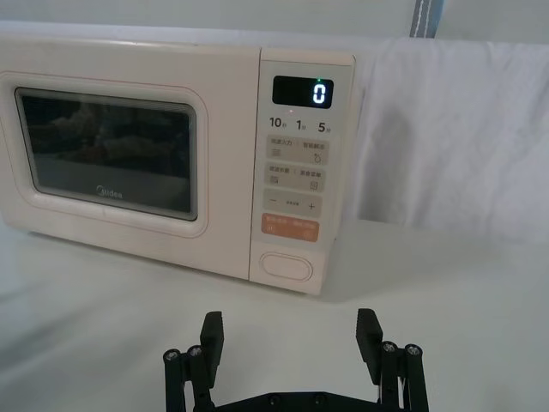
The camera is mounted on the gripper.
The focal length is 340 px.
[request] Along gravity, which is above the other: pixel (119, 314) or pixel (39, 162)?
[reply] pixel (39, 162)
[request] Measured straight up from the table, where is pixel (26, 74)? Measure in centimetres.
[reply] 20.7
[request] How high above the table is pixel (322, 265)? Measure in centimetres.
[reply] 5.3
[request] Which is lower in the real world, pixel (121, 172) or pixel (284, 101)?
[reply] pixel (121, 172)
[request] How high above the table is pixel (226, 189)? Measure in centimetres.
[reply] 11.6
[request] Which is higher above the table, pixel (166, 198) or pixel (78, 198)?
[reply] pixel (166, 198)
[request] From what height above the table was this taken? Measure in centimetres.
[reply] 24.0
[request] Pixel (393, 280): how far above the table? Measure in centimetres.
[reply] 0.0
